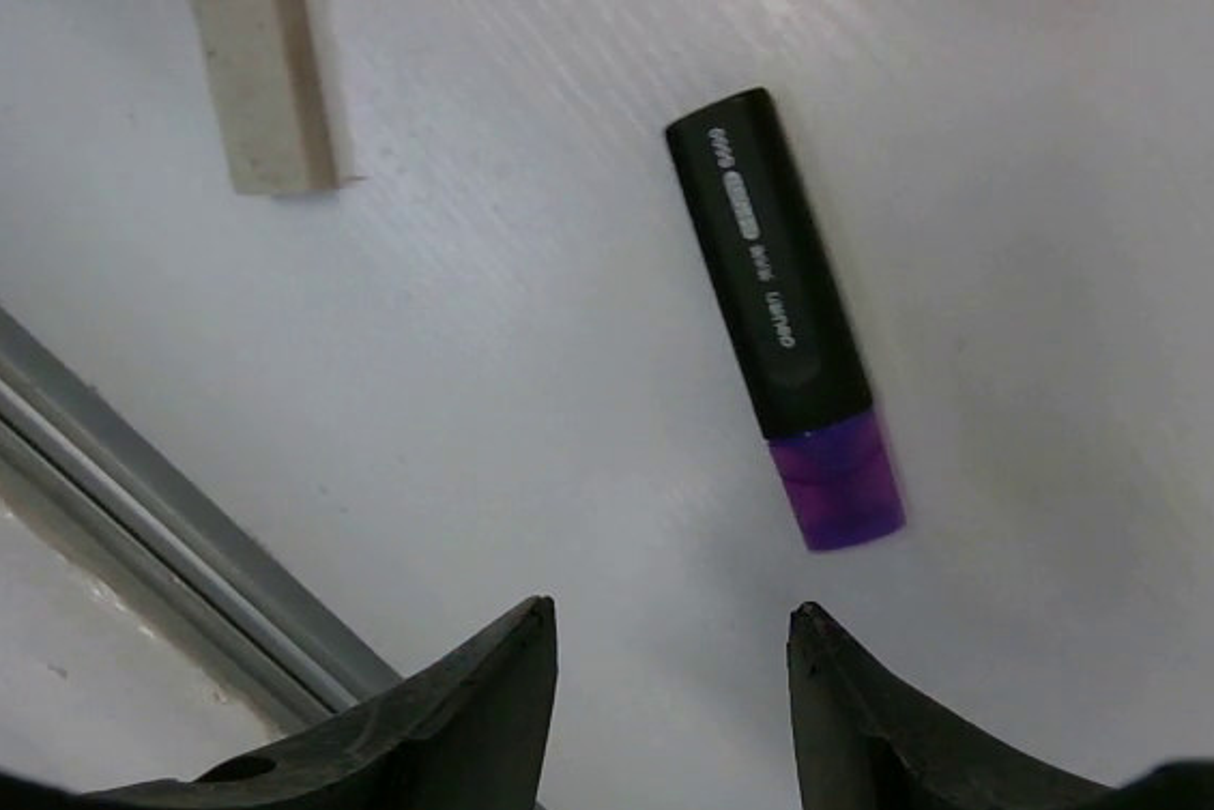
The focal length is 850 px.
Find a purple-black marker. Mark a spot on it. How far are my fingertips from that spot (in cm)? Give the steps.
Where the fingertips would meet: at (668, 618), depth ≈ 14.9 cm
Purple-black marker: at (738, 172), depth ≈ 17.7 cm
Forward = object depth - fingertip depth = 17.7 - 14.9 = 2.8 cm
Right of the fingertips ≈ 1.3 cm
Down from the fingertips ≈ -9.0 cm
Distance = sqrt(forward^2 + right^2 + down^2) = sqrt(2.8^2 + 1.3^2 + (-9.0)^2) = 9.5 cm
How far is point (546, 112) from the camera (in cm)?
18.9
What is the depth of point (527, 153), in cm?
19.3
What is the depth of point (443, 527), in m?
0.241
